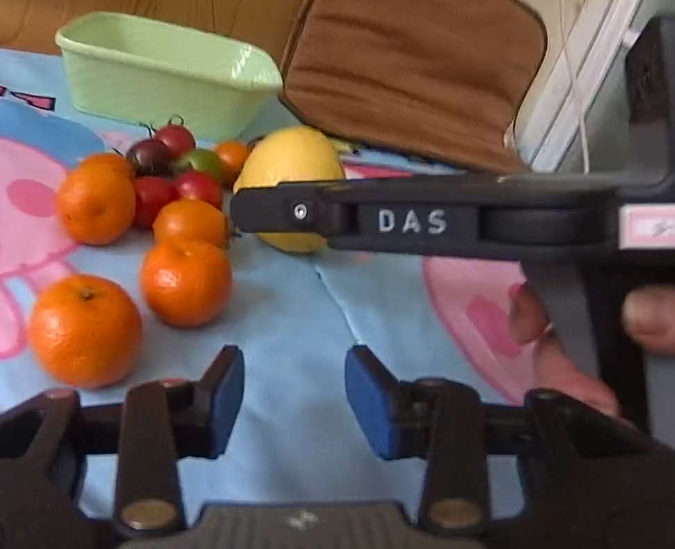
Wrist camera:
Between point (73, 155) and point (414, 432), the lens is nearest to point (414, 432).
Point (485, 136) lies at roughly 70 cm from the camera.
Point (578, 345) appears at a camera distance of 16 cm.
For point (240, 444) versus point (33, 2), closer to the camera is point (240, 444).
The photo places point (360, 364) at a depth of 13 cm.
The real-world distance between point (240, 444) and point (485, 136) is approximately 63 cm.
